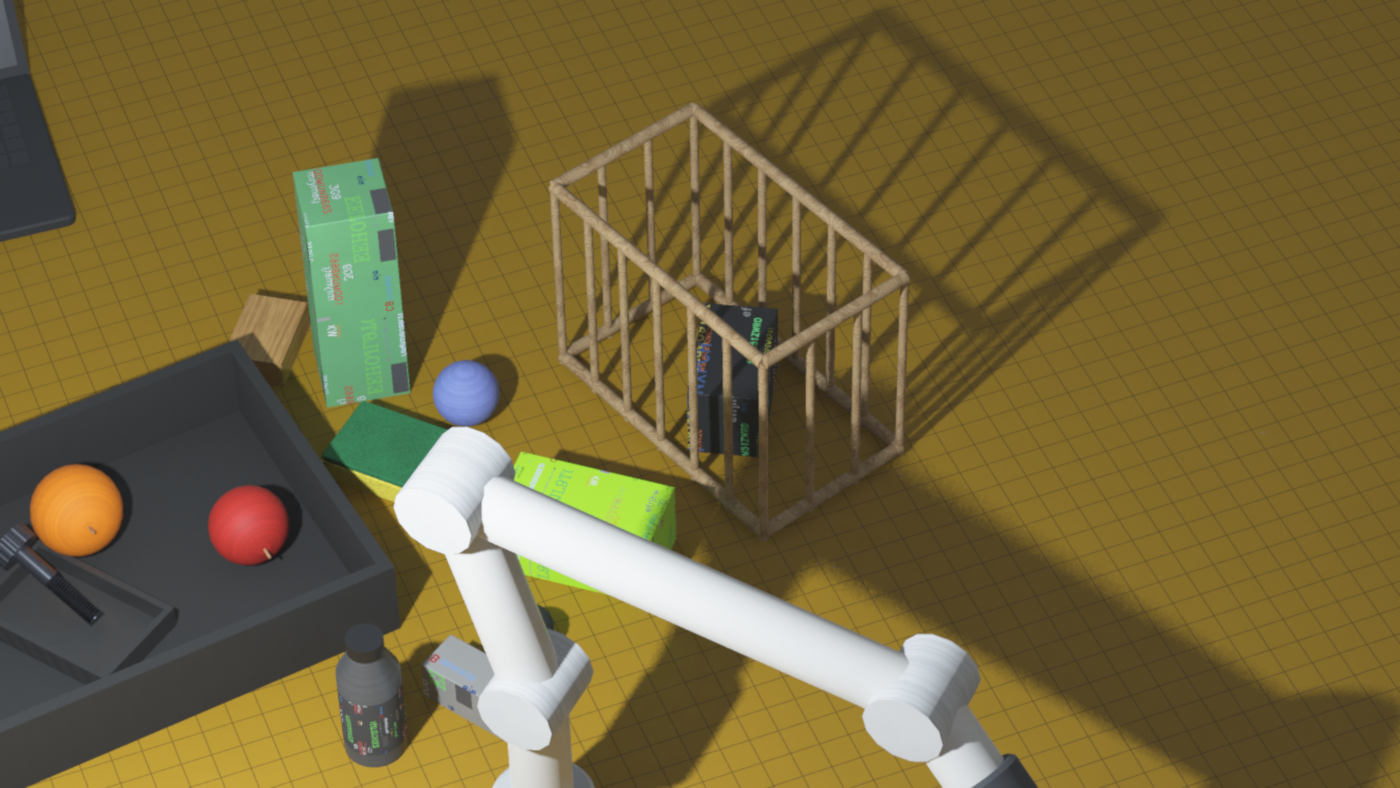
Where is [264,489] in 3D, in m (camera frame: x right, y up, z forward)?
(-0.359, -0.079, 3.271)

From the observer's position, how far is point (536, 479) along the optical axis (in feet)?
10.728

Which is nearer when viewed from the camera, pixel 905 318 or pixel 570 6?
pixel 905 318

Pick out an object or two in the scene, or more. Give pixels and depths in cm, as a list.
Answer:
- box [743,379]: 333.6 cm
- block [272,334]: 344.2 cm

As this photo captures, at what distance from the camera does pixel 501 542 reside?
2.851 meters

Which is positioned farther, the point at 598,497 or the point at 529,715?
the point at 598,497

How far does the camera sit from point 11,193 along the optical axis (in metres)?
3.596

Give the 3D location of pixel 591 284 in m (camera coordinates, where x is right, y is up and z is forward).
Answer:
(-0.091, 0.092, 3.333)

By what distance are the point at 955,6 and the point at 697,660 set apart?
2.784ft

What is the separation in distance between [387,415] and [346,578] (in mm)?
231

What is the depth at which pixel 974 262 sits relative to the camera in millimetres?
3534

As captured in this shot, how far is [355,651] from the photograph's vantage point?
3.059m

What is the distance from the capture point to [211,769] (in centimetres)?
314.3

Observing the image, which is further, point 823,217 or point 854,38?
point 854,38

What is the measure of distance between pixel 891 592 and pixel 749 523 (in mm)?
135

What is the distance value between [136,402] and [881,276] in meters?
0.671

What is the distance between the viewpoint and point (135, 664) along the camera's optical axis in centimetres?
312.2

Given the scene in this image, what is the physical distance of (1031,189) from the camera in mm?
3599
